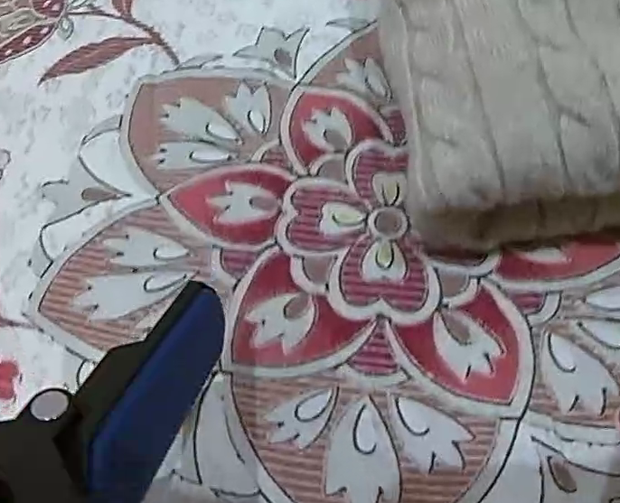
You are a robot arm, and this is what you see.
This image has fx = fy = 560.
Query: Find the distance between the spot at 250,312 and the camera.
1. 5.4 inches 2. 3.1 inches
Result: 1
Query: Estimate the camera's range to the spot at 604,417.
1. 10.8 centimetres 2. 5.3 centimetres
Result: 1
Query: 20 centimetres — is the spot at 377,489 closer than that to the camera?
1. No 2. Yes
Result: 2
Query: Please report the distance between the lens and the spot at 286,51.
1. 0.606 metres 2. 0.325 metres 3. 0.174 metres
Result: 3
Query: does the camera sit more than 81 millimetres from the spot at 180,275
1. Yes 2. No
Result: 1
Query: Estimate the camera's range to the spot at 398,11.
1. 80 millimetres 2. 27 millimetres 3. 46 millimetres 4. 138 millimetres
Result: 4
